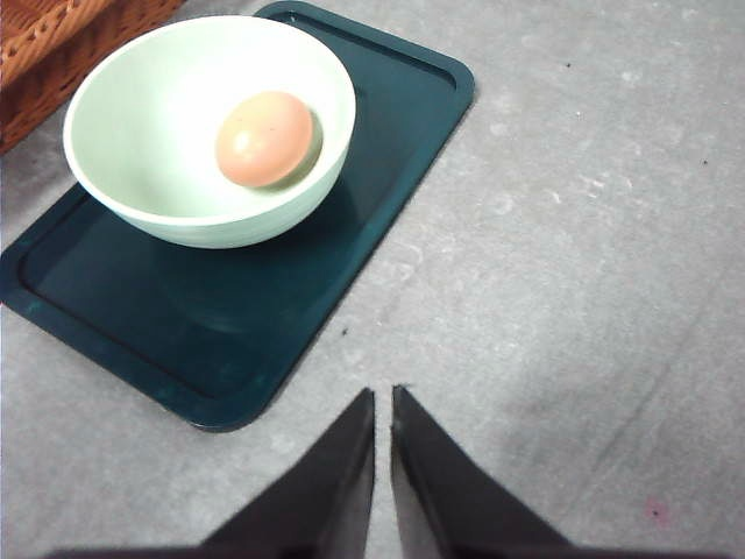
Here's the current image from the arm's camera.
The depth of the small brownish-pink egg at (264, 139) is 26.3 cm.
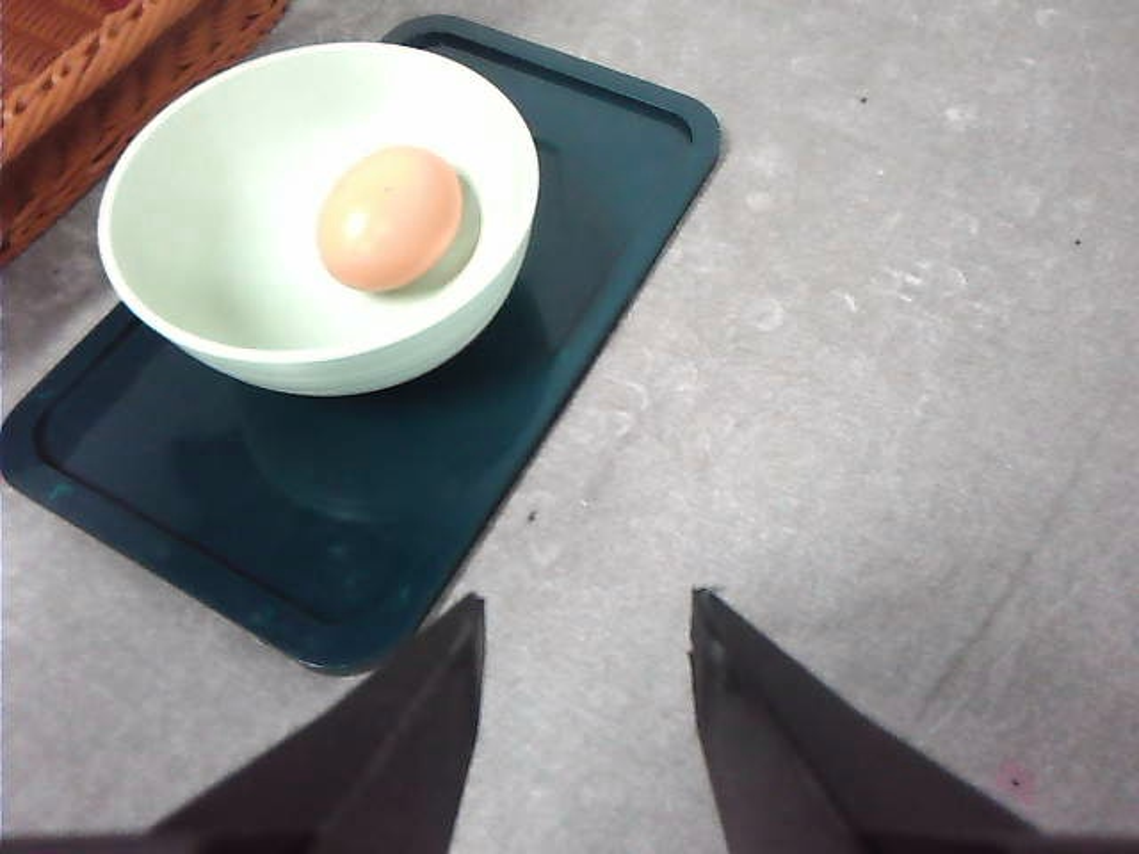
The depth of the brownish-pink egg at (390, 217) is 26.6 cm.
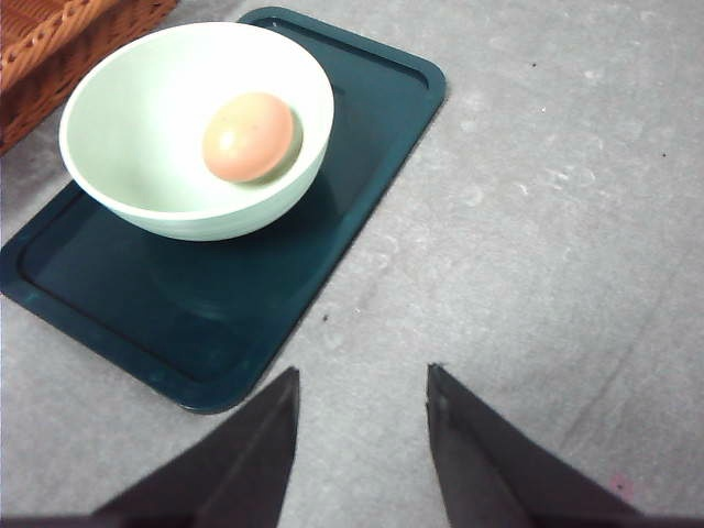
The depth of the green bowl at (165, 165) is 28.5 cm.
